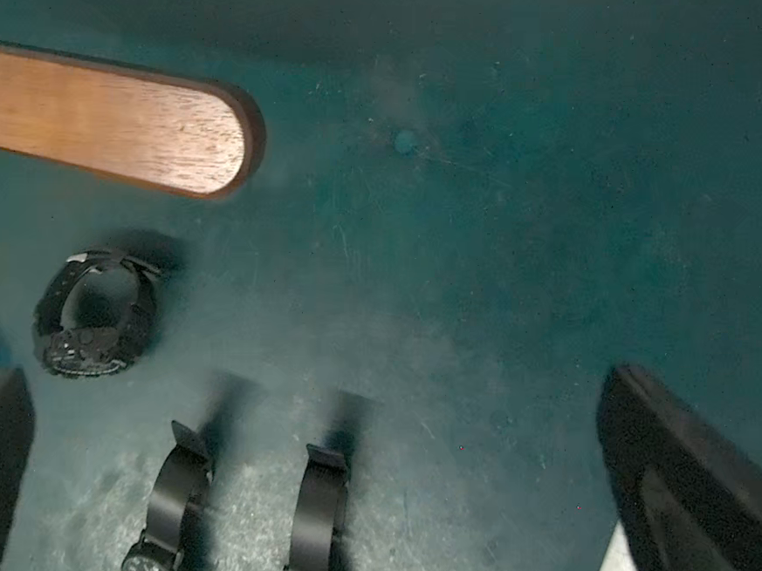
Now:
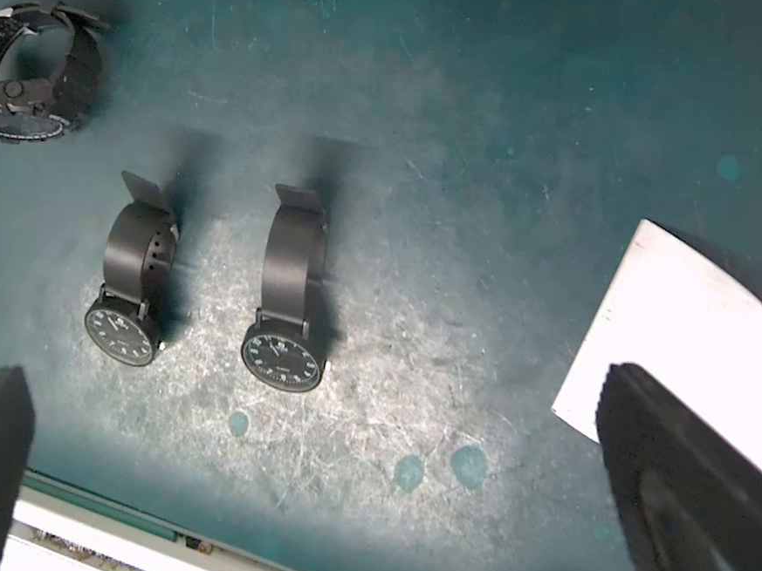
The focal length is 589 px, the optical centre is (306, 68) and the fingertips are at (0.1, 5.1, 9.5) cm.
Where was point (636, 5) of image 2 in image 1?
[611, 293]
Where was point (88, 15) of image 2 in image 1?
[151, 266]
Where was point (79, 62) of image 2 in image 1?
[142, 310]
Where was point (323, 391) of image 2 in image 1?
out of view
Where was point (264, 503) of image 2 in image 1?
out of view
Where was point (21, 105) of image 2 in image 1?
[90, 352]
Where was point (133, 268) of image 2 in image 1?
[174, 516]
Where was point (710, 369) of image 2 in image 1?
out of view
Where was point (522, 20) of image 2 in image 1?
[517, 297]
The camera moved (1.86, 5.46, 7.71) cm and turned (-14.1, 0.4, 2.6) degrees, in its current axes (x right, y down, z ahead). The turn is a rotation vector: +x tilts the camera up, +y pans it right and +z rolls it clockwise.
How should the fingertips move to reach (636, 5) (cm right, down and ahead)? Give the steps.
Match in image 1: (611, 293)
Lens distortion: small, but non-square pixels can throw off triangulation
Estimated depth ~ 27.6 cm
Right of the camera ~ 15.4 cm
Down from the camera ~ -2.8 cm
From the fingertips = (right, down, depth) - fingertips = (15.4, -2.8, 27.6) - (0.1, 5.1, 9.5) = (15.3, -7.9, 18.1) cm
Would closing now pinch that exact spot? no
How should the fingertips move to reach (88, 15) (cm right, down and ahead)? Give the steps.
Match in image 1: (151, 266)
Lens distortion: small, but non-square pixels can throw off triangulation
Estimated depth ~ 31.7 cm
Right of the camera ~ -11.8 cm
Down from the camera ~ -2.7 cm
From the fingertips = (right, down, depth) - fingertips = (-11.8, -2.7, 31.7) - (0.1, 5.1, 9.5) = (-11.9, -7.8, 22.2) cm
Would closing now pinch that exact spot? no
